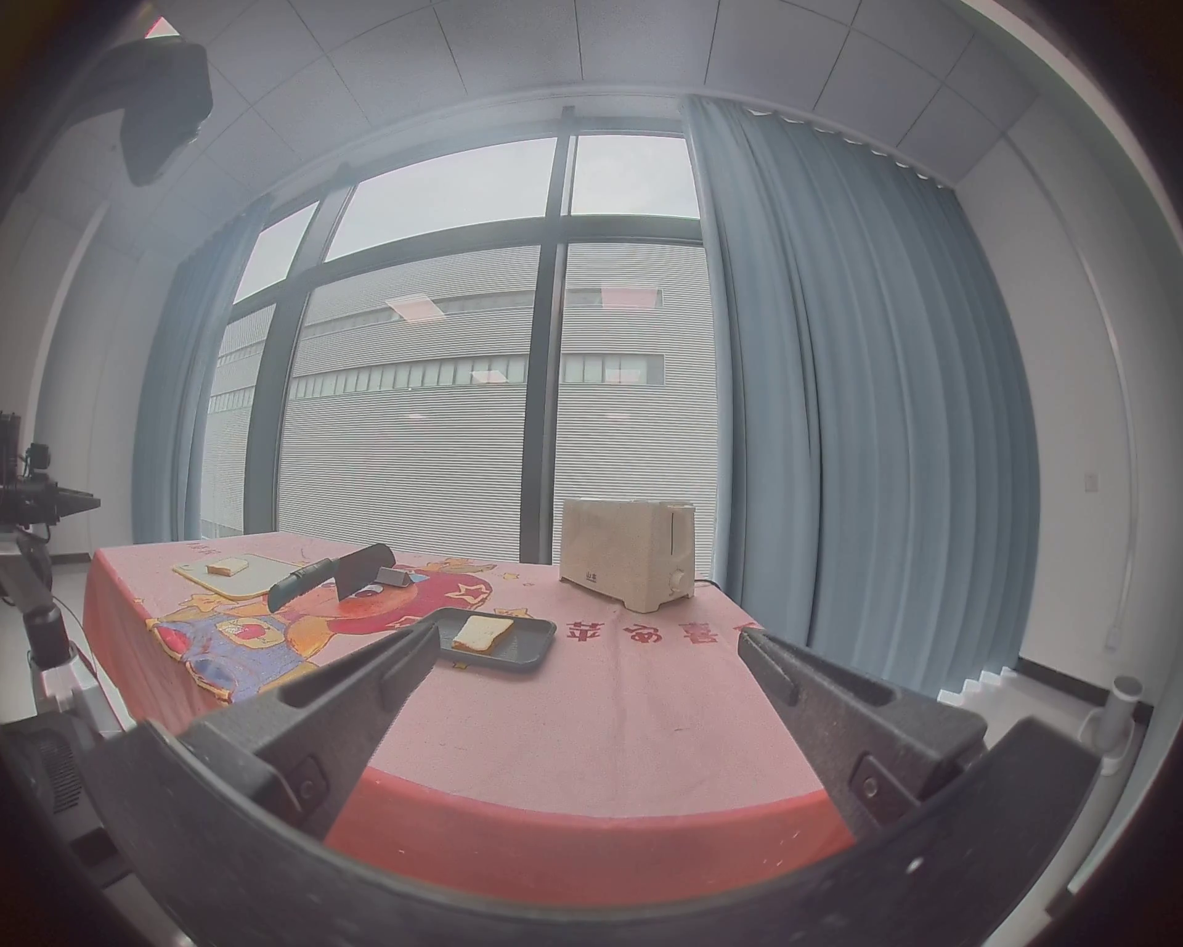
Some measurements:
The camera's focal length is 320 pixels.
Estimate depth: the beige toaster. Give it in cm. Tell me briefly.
I'd say 45.2 cm.
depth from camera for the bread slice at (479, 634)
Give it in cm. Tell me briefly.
The depth is 31.9 cm.
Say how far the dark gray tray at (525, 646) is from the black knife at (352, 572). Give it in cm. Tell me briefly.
Estimated: 29.9 cm.
